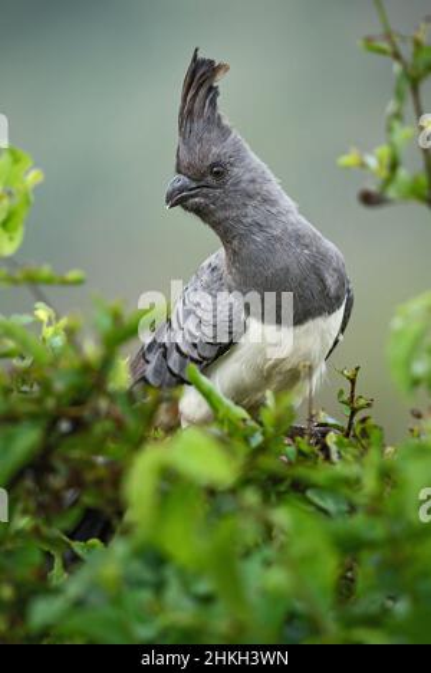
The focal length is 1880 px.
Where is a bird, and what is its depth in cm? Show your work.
Pixel: (243, 271)
Endpoints: (214, 61), (257, 406)
Apparent size = √((257 − 214)² + (406 − 61)²) = 348 px
Real size ≈ 23.0 cm
Depth = focal length × real size / apparent size = 1880 × 23.0 / 348 = 124.3 cm
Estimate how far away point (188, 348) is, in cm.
125.1
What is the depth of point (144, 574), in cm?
62.9
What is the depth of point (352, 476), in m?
0.656
